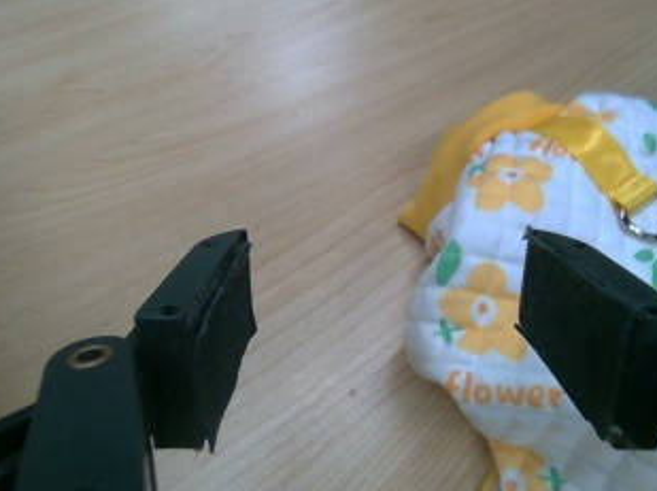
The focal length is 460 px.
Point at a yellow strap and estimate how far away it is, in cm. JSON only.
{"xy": [630, 188], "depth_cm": 16.1}
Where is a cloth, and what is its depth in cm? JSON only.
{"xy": [504, 183], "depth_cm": 15.5}
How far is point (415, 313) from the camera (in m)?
0.149
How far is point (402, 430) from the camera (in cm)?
16.6
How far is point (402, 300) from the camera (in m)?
0.195
